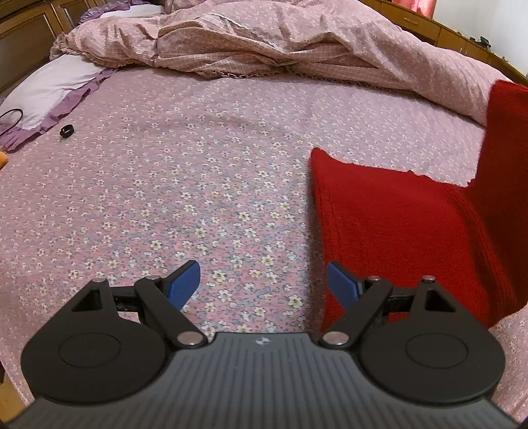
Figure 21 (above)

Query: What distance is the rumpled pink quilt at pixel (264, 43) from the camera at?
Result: 44 cm
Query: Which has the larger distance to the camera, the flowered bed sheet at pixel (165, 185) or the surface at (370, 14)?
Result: the surface at (370, 14)
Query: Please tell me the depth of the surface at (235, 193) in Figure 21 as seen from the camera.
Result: 27 cm
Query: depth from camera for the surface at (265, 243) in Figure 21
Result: 23 cm
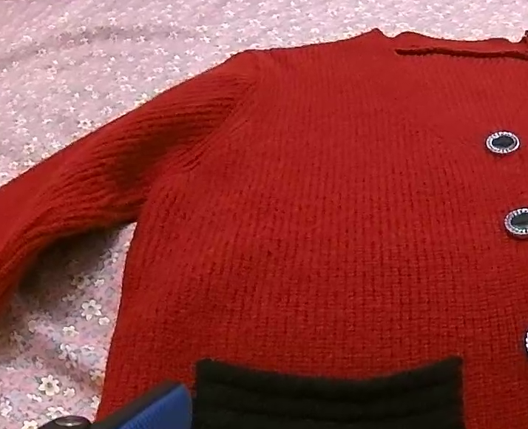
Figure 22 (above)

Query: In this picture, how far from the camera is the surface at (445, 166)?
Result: 31 cm
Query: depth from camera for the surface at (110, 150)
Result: 30 cm
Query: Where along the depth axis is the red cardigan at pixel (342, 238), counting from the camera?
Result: 28 cm
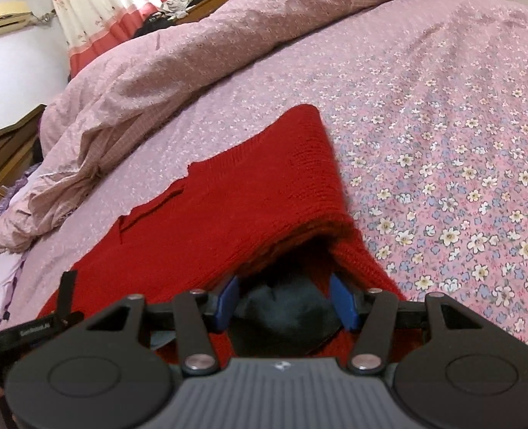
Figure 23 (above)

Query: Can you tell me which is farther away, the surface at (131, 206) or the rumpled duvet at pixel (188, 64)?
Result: the rumpled duvet at pixel (188, 64)
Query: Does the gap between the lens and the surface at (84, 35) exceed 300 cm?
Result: no
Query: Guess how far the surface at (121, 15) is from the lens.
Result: 182 cm
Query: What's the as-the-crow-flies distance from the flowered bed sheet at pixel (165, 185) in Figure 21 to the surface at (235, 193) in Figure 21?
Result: 8 cm
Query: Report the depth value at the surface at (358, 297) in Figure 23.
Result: 10 cm
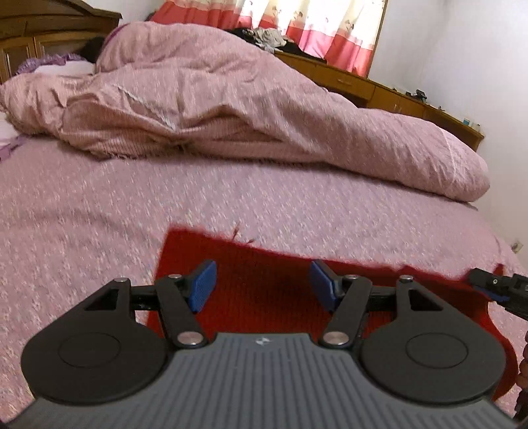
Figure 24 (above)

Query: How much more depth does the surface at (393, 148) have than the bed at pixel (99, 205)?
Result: 23 cm
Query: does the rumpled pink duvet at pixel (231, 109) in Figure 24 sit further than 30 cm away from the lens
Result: yes
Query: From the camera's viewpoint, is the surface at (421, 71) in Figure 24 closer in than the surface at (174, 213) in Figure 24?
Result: no
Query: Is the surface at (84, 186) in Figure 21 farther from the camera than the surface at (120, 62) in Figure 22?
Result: no
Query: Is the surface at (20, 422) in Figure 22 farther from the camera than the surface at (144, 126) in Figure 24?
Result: no
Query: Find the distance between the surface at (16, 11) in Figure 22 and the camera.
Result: 66 cm
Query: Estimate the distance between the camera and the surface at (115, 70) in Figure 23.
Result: 93 cm
